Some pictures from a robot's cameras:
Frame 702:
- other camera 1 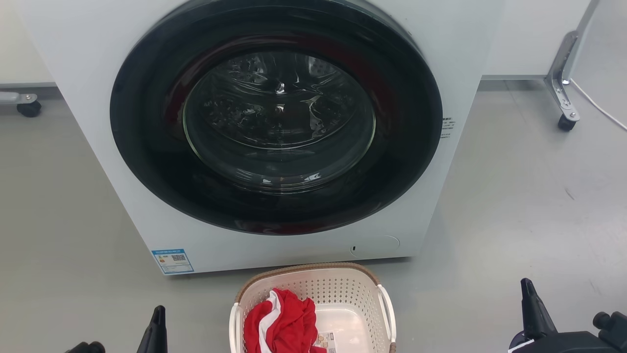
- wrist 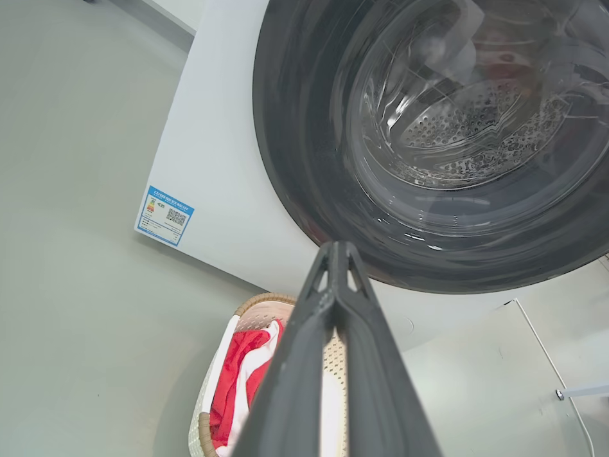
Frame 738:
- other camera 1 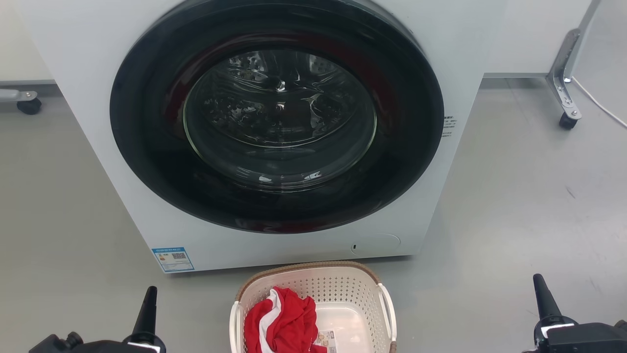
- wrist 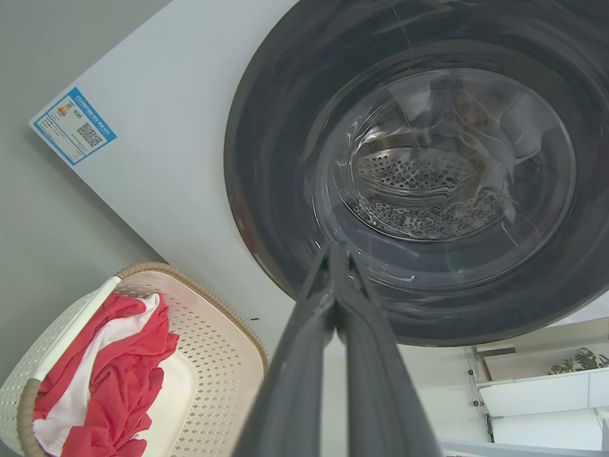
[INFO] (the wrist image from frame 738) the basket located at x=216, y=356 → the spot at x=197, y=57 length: 0.429 metres
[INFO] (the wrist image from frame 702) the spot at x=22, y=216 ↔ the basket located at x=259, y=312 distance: 0.376 metres
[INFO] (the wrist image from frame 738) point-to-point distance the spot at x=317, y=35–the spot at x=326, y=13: 0.019 metres
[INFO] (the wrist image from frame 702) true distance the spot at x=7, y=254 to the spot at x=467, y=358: 1.081 metres
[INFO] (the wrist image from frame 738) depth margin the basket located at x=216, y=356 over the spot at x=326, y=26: 0.234 metres
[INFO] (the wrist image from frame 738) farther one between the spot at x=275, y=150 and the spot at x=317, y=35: the spot at x=275, y=150
